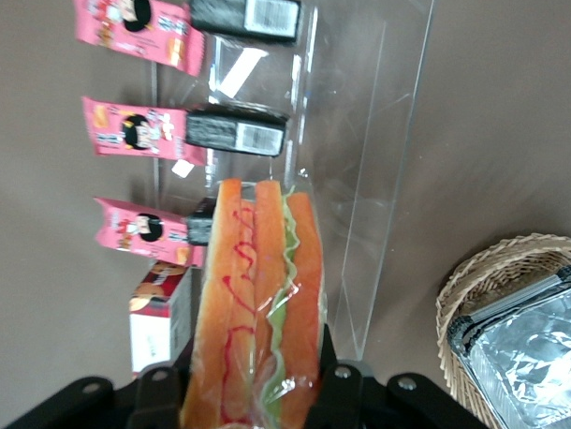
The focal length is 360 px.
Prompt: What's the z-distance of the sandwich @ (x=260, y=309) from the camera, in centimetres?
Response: 12.9 centimetres

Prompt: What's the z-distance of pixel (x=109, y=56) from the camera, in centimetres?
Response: 38.3 centimetres

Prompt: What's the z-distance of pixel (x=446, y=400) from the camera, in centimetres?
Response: 9.2 centimetres

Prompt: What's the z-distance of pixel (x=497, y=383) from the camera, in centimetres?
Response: 41.5 centimetres

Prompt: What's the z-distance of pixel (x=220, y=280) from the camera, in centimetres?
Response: 13.8 centimetres

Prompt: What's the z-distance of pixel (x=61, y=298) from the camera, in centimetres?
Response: 49.5 centimetres

